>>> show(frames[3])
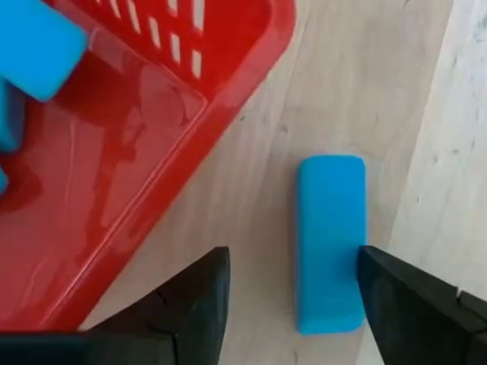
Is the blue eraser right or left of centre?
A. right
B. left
A
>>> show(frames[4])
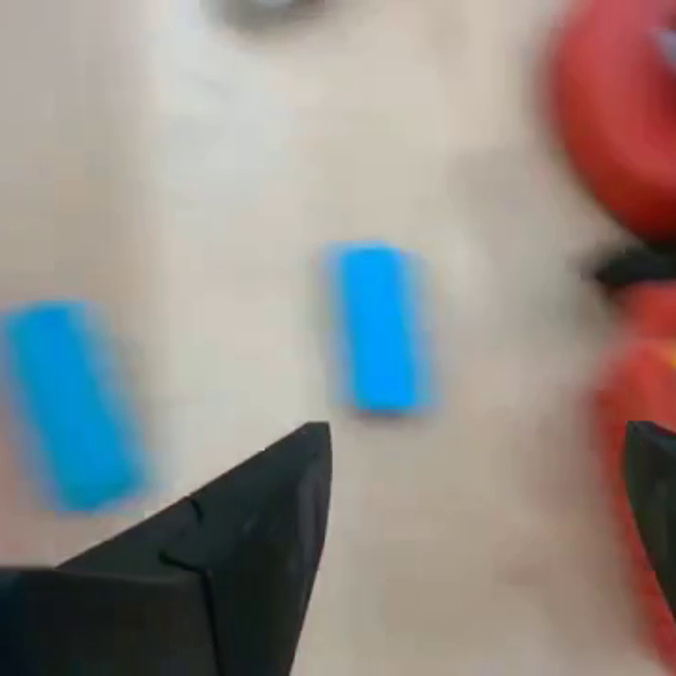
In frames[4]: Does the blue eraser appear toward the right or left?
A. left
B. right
A
